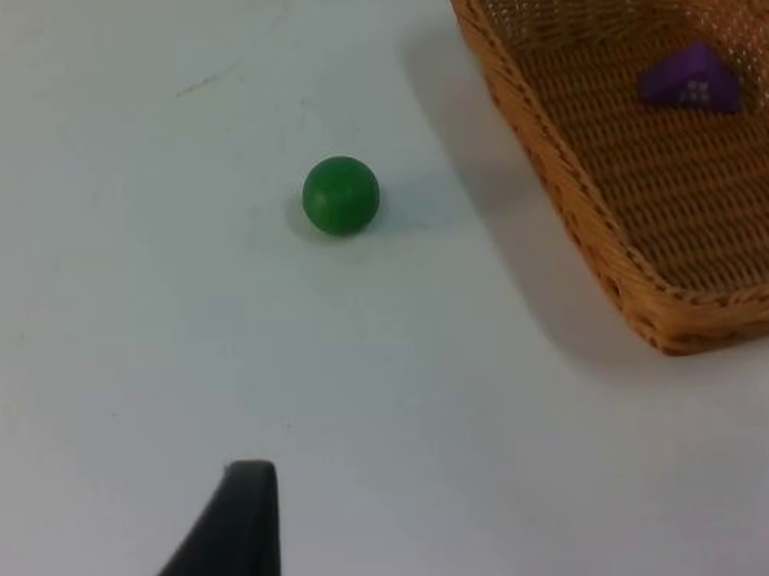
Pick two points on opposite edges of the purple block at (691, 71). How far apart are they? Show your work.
Actual size ≈ 4.0 cm
Edges: (688, 106), (694, 42)
Apparent size = √((694 − 688)² + (106 − 42)²) = 64 px
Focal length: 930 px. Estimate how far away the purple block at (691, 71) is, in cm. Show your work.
Depth = focal length × actual size ÷ apparent size = 930 × 4.0 ÷ 64 = 58.1 cm
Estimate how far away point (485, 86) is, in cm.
62.9
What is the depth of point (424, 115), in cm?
61.1
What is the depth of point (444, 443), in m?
0.45
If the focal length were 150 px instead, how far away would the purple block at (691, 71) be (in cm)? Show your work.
Depth = focal length × actual size ÷ apparent size = 150 × 4.0 ÷ 64 = 9.4 cm
